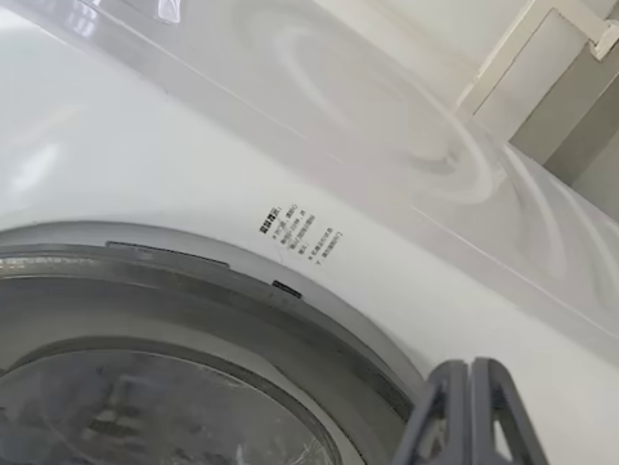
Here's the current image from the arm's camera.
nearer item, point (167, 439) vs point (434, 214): Point (434, 214).
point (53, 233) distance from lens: 44.0 cm.
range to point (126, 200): 42.9 cm.
